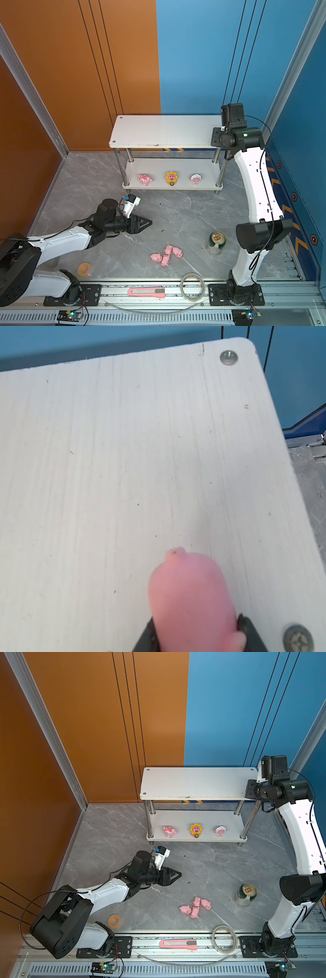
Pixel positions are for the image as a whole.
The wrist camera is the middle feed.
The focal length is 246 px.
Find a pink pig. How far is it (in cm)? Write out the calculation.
Location: (192, 592)
Opposite edges: (155, 626), (238, 623)
Size in the image = √((238 − 155)² + (626 − 623)²) = 83 px
Real size ≈ 2.9 cm
Depth = focal length × real size / size in the image = 246 × 2.9 / 83 = 8.6 cm
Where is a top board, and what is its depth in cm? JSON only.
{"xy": [47, 504], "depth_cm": 13.3}
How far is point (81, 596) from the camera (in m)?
0.113
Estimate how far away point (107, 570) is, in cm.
11.7
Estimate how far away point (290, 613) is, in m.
0.105
